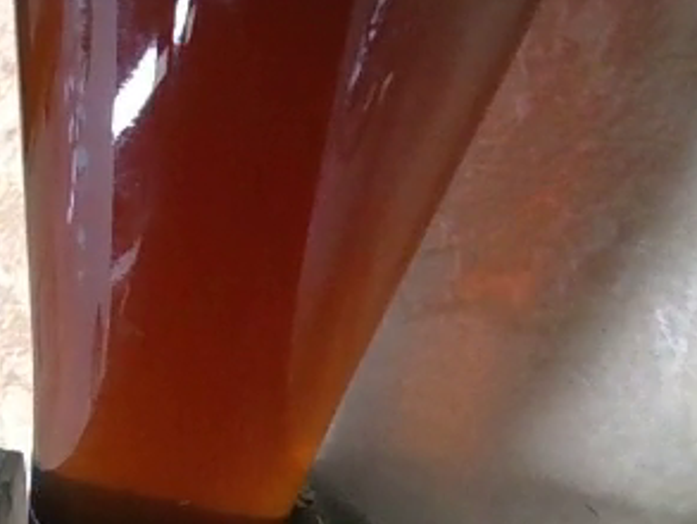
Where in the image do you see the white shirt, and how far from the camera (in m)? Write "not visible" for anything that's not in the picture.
not visible

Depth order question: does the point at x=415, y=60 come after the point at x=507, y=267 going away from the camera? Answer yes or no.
No

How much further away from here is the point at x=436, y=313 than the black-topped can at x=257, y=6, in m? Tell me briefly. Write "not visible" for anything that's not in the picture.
not visible

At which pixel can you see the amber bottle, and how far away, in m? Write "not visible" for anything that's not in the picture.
x=198, y=134, 0.084 m

